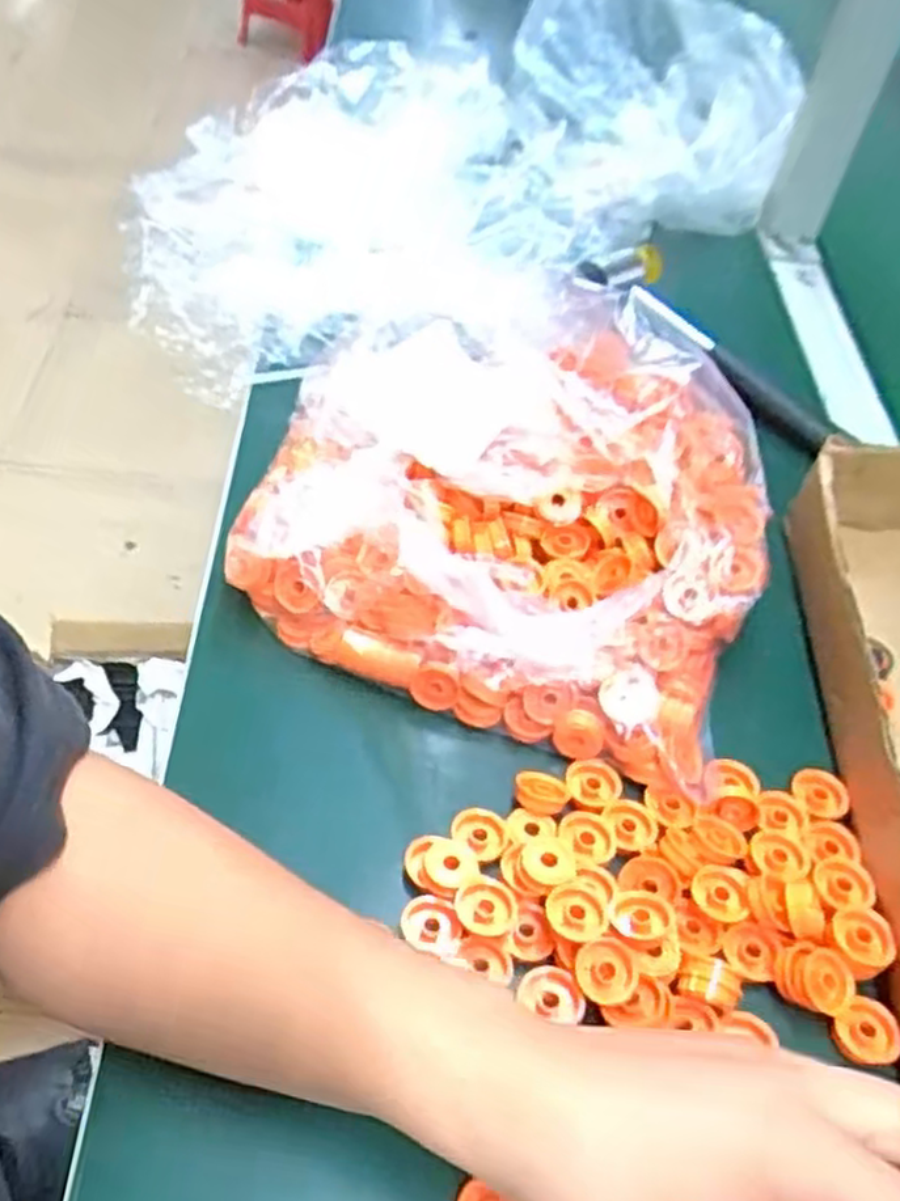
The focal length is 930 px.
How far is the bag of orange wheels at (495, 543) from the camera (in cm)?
49.7
